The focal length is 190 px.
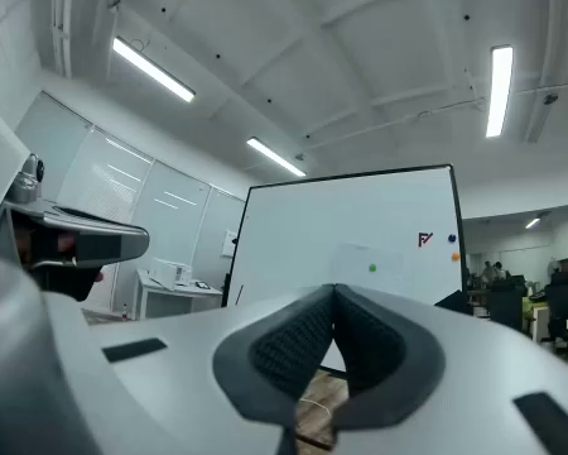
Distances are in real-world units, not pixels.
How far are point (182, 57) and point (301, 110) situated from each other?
222.1 cm

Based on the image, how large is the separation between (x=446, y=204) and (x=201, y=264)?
12.665 feet

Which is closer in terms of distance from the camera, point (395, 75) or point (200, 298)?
point (395, 75)

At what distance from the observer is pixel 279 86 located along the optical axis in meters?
2.662

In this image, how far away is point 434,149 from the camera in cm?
294.1

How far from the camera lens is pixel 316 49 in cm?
179.1

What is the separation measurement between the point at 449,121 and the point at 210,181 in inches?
183.88

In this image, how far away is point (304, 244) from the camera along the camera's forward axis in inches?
38.49

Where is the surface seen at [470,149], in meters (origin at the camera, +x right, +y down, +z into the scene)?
(3.712, -1.452, 2.454)

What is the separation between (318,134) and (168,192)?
122.22 inches

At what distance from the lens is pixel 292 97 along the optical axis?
2859 millimetres

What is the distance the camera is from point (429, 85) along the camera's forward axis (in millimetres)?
1754

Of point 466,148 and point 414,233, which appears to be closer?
point 414,233

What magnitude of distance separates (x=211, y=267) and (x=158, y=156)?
222.2 centimetres

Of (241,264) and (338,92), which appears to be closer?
(241,264)

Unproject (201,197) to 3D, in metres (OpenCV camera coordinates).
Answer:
(-1.595, -0.522, 3.644)

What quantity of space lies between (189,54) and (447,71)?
3.744 meters

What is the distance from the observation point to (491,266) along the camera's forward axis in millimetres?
2462

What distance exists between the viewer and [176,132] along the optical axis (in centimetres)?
323.1

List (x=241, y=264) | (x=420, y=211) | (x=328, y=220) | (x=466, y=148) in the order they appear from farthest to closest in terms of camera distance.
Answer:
1. (x=466, y=148)
2. (x=241, y=264)
3. (x=328, y=220)
4. (x=420, y=211)

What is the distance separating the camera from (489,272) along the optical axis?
8.159 ft

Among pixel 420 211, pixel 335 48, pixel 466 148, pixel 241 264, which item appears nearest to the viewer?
pixel 420 211

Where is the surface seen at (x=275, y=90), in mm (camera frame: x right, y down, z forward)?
(-248, -2287, 2767)
